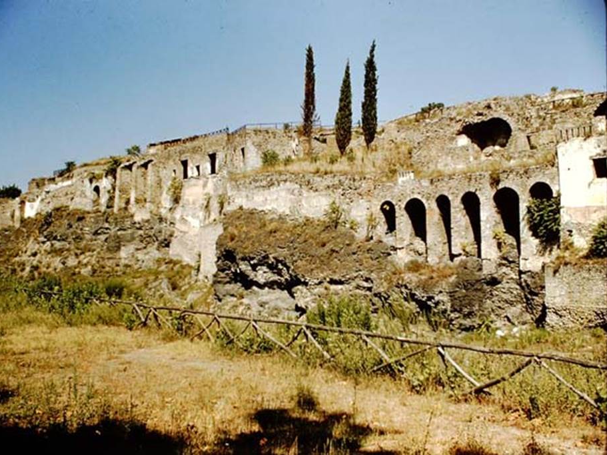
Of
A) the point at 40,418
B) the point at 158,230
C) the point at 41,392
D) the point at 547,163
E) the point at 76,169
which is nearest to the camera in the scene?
the point at 40,418

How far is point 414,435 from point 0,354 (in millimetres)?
12949

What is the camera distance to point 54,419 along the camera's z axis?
25.4 feet

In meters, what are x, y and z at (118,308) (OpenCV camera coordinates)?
(-8.06, 3.51, 19.60)

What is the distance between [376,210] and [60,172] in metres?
40.4

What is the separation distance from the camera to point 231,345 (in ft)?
46.6

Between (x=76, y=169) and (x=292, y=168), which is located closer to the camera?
(x=292, y=168)

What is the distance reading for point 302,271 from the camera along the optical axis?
22.8m

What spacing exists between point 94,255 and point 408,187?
975 inches

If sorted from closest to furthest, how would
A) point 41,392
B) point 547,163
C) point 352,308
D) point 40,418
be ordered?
point 40,418
point 41,392
point 352,308
point 547,163

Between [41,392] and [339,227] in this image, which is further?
[339,227]

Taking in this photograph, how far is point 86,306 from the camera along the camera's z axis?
67.4ft

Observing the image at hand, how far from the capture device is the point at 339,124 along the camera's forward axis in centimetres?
3546

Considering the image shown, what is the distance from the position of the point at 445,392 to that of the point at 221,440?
16.5 ft

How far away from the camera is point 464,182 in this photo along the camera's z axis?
2087 cm

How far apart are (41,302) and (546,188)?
2397cm

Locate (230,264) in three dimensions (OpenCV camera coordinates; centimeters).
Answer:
(-416, 208, 2569)

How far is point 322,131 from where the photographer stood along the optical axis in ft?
125

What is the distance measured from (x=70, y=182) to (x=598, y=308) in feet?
137

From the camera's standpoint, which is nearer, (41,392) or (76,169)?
(41,392)

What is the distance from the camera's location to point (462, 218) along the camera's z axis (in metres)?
21.0

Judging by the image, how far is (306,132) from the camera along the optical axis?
119 ft

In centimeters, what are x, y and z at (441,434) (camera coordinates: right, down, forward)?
(232, 348, 769)
